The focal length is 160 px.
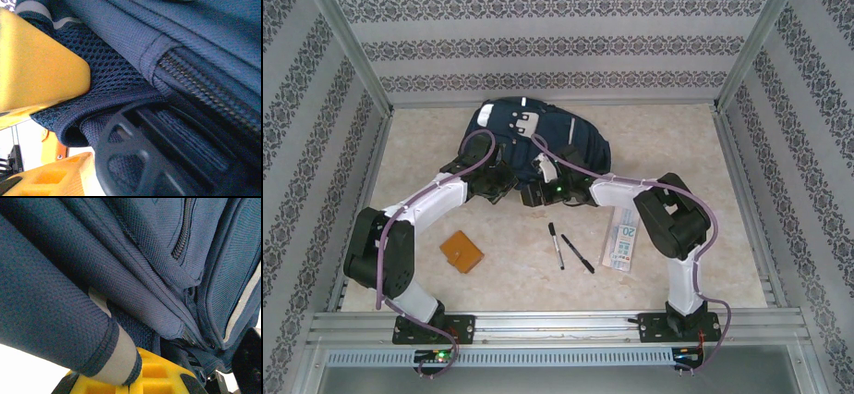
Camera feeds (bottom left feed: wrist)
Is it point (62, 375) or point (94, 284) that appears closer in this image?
point (94, 284)

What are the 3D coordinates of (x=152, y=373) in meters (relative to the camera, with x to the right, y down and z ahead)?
(0.011, 0.035, 0.073)

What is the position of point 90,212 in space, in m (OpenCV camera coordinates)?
(-0.015, -0.032, 0.061)

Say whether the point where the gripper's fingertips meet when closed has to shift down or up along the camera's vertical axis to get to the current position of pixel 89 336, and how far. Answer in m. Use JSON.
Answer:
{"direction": "up", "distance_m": 0.022}

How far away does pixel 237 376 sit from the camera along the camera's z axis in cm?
12.2

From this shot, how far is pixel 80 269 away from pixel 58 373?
5.99 inches

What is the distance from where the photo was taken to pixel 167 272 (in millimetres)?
90

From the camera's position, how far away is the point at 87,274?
0.231ft

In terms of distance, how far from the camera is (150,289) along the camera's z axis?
8.9 centimetres

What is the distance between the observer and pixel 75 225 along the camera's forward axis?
2.37 inches

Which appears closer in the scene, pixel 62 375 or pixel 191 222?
pixel 191 222

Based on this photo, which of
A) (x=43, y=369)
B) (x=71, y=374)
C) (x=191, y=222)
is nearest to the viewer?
(x=71, y=374)

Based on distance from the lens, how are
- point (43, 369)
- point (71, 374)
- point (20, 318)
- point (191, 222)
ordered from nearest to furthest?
1. point (20, 318)
2. point (71, 374)
3. point (191, 222)
4. point (43, 369)

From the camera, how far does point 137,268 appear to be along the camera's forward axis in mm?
79

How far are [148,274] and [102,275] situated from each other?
25 millimetres

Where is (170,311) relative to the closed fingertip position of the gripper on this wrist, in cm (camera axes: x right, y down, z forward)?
(2.7, -2.5, 1.2)

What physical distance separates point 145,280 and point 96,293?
0.026m

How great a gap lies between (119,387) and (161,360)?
0.026 metres

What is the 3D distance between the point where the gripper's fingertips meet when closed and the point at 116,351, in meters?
0.043

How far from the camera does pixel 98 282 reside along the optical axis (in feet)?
0.242

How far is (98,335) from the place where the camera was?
53 mm

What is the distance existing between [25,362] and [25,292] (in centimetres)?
14.5

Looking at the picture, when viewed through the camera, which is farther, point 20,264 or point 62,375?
point 62,375

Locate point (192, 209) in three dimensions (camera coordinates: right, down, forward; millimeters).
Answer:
(37, -50, 91)

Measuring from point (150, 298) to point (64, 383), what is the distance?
5.8 cm

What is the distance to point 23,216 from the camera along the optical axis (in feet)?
0.175

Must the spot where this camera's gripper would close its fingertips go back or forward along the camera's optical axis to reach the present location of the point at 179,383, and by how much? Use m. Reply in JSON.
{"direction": "back", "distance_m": 0.036}
